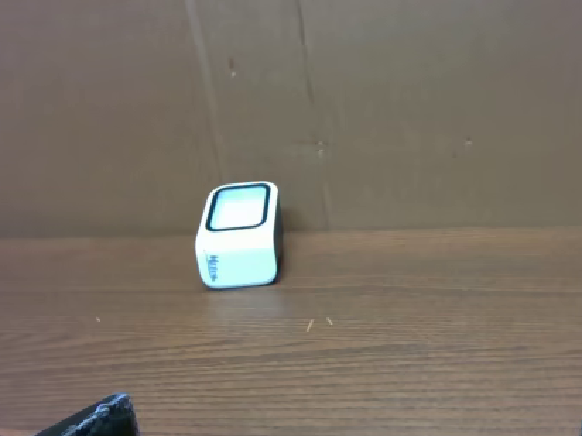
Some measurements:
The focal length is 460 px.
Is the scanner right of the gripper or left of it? left
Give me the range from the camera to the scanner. 52 cm
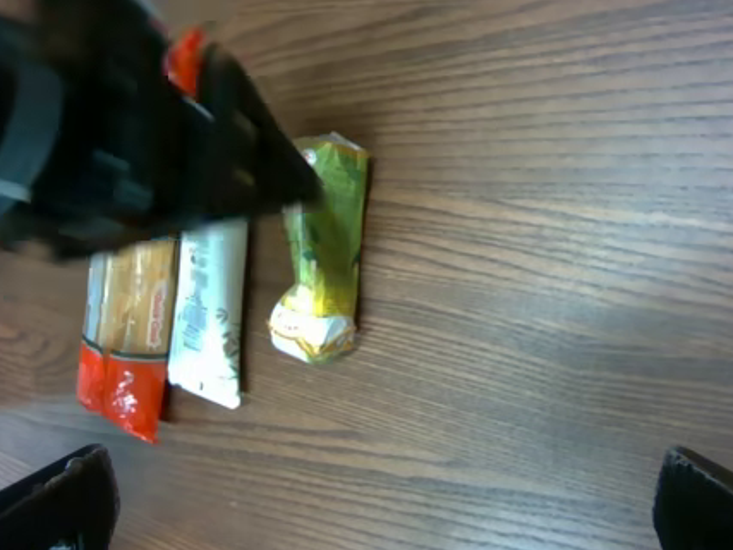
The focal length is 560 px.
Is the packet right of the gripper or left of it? left
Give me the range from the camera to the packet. 34 cm
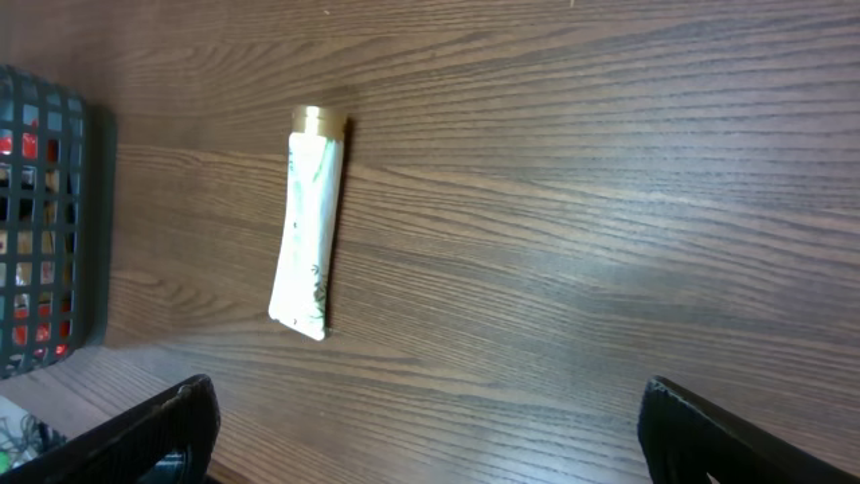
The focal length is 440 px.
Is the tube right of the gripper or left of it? left
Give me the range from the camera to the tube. 39 cm
